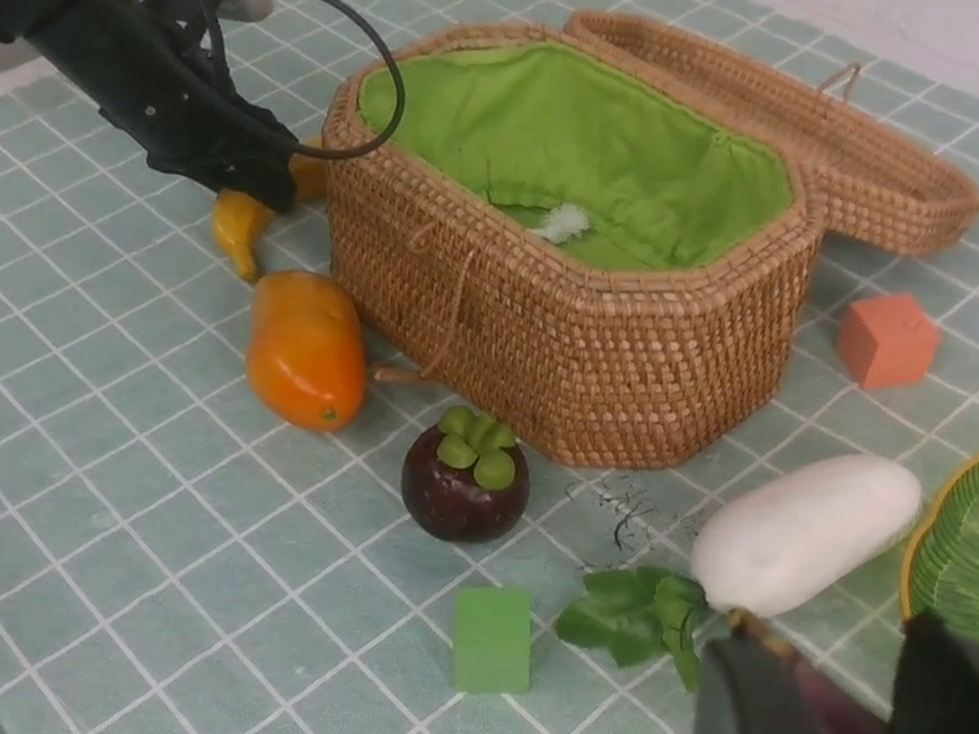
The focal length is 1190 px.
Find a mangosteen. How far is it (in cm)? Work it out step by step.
Location: (462, 466)
Opposite edges: (421, 526), (514, 433)
Size in the image = √((514 - 421)² + (526 - 433)²) = 132 px
True size ≈ 6.5 cm
Depth = focal length × true size / size in the image = 1190 × 6.5 / 132 = 58.6 cm
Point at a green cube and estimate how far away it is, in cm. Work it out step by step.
Location: (491, 608)
Opposite edges: (490, 693), (493, 586)
Size in the image = √((493 - 490)² + (693 - 586)²) = 107 px
True size ≈ 4.8 cm
Depth = focal length × true size / size in the image = 1190 × 4.8 / 107 = 53.4 cm
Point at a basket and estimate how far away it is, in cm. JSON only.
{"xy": [894, 194], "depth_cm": 65.5}
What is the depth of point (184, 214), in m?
0.823
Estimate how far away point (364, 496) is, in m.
0.634
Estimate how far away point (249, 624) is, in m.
0.582
